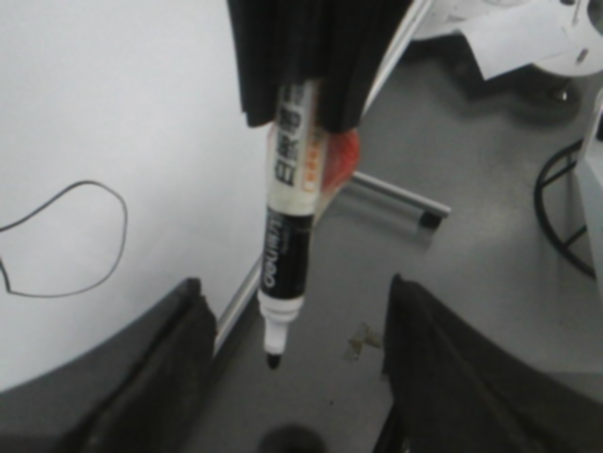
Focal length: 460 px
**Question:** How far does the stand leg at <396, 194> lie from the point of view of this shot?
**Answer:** 127.0 cm

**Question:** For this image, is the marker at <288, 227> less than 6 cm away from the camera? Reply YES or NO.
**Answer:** NO

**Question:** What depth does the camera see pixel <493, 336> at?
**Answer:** 113.9 cm

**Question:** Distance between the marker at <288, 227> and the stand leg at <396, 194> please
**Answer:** 117.5 cm

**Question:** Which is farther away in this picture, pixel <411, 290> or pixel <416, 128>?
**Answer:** pixel <416, 128>

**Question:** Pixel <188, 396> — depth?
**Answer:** 9.5 cm

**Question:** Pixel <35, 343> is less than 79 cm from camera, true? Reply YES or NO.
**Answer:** YES

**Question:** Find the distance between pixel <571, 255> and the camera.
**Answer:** 125.6 cm

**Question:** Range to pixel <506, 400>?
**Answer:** 6.9 cm

